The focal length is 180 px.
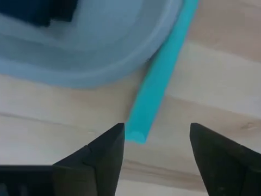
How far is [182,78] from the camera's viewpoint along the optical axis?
14.2 centimetres

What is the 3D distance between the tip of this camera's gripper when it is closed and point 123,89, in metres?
0.051

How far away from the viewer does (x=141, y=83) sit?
5.58 inches

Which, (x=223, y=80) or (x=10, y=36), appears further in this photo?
(x=223, y=80)

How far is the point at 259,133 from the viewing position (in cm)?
16.1

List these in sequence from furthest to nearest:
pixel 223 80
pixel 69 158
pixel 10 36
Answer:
pixel 223 80 > pixel 10 36 > pixel 69 158

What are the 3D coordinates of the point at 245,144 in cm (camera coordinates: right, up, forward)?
(11.3, -4.6, 16.4)

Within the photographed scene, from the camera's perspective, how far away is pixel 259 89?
14.7cm

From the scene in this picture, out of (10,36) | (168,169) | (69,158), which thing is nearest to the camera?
(69,158)

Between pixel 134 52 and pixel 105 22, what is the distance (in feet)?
0.113

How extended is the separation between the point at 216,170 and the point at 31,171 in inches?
2.79

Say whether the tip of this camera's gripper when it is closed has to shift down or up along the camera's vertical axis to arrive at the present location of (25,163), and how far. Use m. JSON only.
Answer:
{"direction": "down", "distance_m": 0.041}

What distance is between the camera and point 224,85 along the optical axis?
14.5 cm

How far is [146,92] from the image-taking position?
0.130 metres

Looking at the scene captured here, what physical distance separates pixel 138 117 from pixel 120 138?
4.7cm

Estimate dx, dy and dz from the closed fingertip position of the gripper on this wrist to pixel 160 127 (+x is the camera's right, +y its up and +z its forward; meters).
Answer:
(0.010, -0.007, 0.048)

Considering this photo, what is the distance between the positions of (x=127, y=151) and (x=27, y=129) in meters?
0.088

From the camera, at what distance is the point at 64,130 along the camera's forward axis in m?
0.156

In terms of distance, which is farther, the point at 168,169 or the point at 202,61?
the point at 168,169

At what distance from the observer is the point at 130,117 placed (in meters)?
0.138

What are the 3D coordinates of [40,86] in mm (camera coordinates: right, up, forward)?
(-71, 9, 143)

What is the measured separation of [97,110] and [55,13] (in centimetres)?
7.6

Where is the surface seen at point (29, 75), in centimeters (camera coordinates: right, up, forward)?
(-6.6, 1.4, 11.8)

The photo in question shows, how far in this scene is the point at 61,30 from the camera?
124 mm

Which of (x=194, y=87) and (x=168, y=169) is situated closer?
(x=194, y=87)

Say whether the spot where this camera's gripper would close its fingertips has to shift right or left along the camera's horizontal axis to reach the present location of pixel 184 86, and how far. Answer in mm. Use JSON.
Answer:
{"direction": "right", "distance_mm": 28}

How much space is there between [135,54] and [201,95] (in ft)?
0.237
